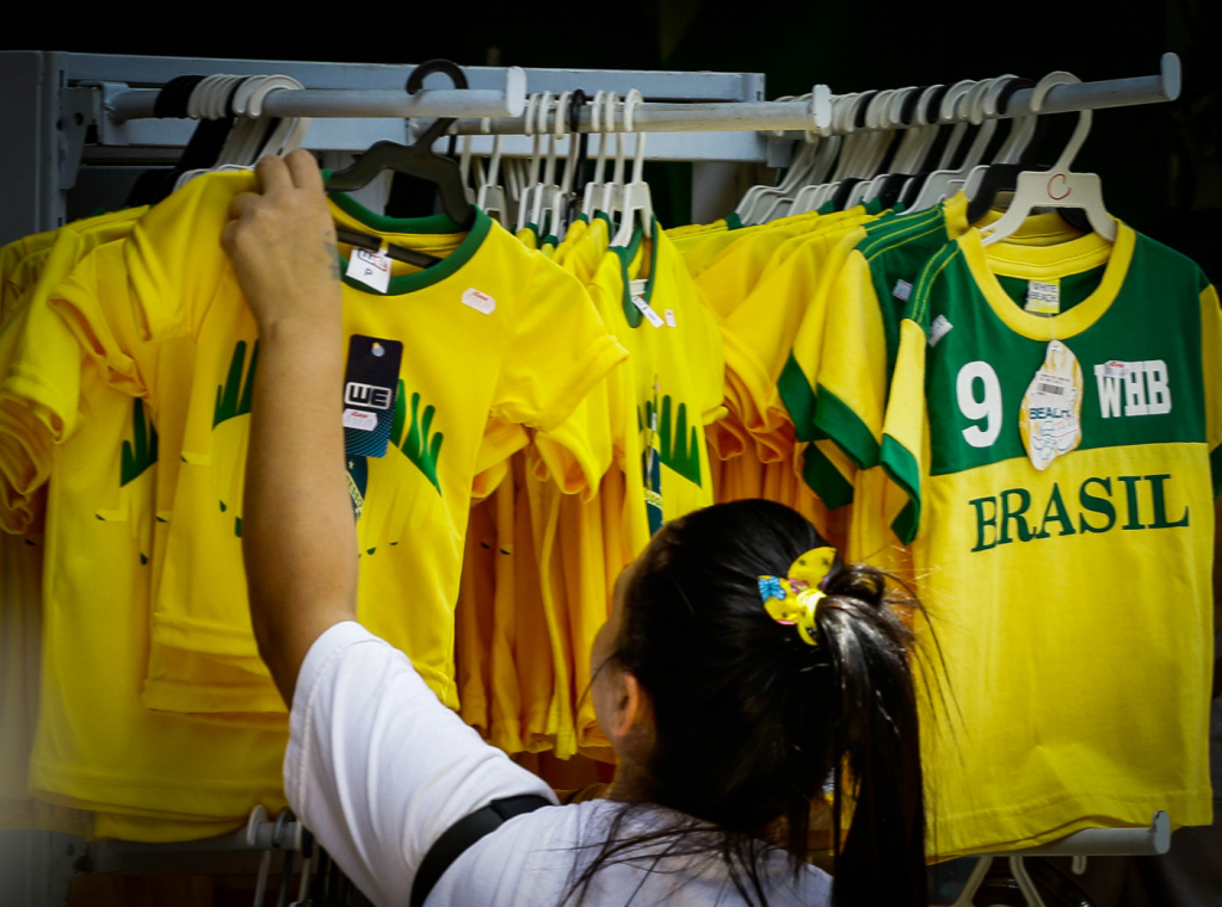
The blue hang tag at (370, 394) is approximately 0.04 m in width.
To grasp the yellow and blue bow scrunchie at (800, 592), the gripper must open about 0.05 m.
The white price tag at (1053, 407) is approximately 0.05 m in width.
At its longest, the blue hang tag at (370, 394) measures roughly 0.09 m.
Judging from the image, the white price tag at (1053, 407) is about 0.11 m long.
